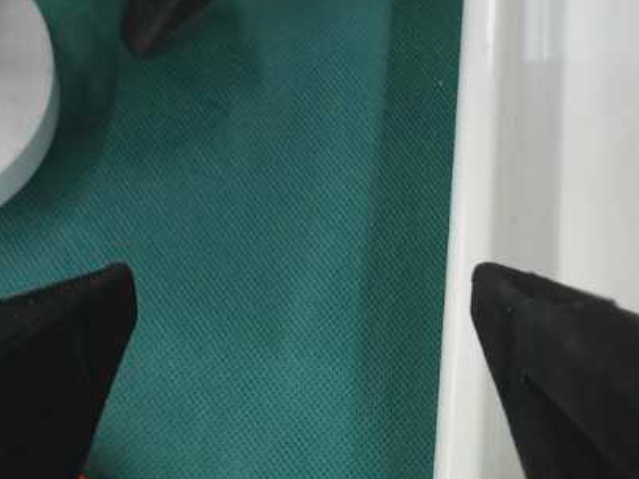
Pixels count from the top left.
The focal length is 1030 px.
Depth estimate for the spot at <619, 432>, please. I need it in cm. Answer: 10.0 cm
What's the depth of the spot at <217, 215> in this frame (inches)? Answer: 10.6 in
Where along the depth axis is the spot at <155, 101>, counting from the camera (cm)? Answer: 27.5 cm
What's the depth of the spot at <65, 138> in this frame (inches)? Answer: 10.5 in
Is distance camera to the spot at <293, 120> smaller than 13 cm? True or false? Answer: False
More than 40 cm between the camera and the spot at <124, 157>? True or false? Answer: False
